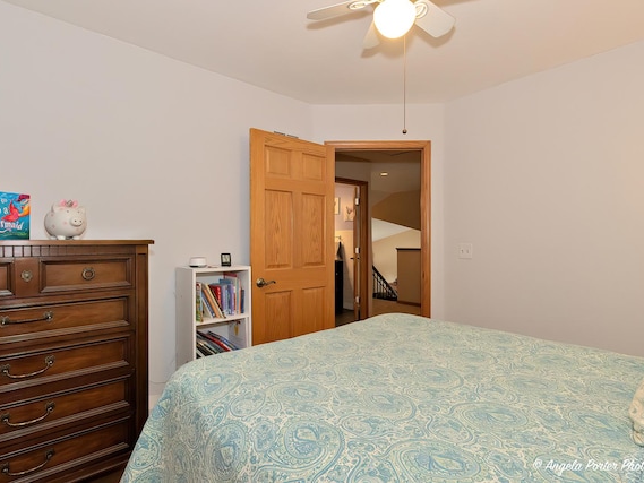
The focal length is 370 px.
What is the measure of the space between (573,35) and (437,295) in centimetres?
219

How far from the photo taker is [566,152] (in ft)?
8.59

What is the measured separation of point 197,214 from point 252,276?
0.61 m

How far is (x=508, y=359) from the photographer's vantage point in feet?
4.71

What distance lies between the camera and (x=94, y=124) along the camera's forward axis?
2.31m

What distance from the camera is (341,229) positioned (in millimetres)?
6796

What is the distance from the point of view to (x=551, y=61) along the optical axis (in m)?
2.59

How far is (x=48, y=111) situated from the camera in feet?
7.09

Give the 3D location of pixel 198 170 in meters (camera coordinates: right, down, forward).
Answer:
(-0.90, -0.52, 2.75)

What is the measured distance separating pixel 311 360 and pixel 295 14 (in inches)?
72.2

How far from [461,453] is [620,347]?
7.62ft

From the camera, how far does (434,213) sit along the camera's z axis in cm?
343

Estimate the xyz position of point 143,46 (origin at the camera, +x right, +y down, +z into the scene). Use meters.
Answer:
(-1.17, -1.27, 2.48)

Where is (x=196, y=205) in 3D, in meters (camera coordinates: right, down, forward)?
(-0.91, -0.26, 2.74)

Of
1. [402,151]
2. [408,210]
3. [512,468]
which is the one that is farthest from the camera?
[408,210]

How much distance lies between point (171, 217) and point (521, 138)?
8.86 feet

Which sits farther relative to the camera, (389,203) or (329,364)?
(389,203)

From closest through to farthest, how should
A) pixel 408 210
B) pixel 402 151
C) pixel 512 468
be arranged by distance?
pixel 512 468 → pixel 402 151 → pixel 408 210

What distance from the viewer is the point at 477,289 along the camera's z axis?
3.16 meters

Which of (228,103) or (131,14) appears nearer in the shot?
(131,14)

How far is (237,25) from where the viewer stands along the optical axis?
219 centimetres

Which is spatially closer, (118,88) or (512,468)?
(512,468)

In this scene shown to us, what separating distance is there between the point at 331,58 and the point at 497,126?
1495 millimetres
